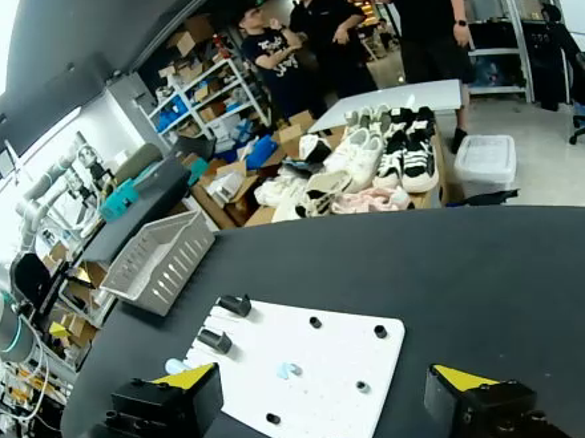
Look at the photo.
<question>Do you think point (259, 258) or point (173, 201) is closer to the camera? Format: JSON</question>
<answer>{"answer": "point (259, 258)"}</answer>
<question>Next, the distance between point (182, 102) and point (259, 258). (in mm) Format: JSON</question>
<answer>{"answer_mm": 4331}</answer>
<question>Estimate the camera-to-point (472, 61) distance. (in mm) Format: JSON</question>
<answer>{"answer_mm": 2040}</answer>
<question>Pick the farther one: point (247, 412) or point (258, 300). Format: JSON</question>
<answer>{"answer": "point (258, 300)"}</answer>
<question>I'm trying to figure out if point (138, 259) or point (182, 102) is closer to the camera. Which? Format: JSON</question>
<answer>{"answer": "point (138, 259)"}</answer>
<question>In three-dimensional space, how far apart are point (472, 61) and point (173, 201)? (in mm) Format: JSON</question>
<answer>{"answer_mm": 2862}</answer>
